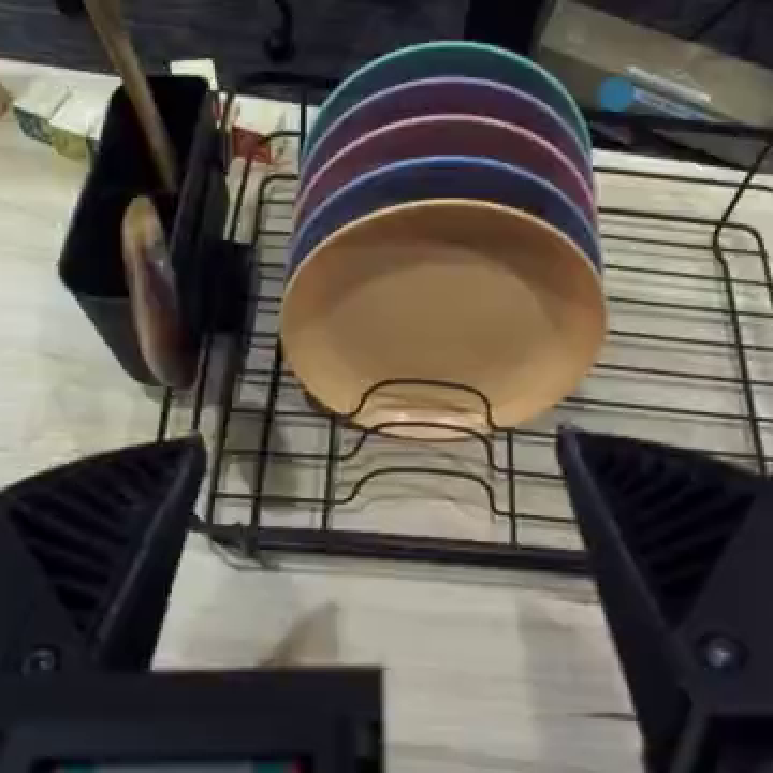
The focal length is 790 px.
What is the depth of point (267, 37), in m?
1.93
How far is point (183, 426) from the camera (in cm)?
48.6
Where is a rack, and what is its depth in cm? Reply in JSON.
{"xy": [726, 383], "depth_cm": 54.0}
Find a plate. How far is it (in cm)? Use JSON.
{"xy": [434, 136], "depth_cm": 38.6}
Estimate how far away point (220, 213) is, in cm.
49.5
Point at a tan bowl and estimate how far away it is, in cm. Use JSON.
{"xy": [449, 293], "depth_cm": 42.6}
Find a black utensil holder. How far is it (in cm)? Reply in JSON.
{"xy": [211, 269], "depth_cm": 47.9}
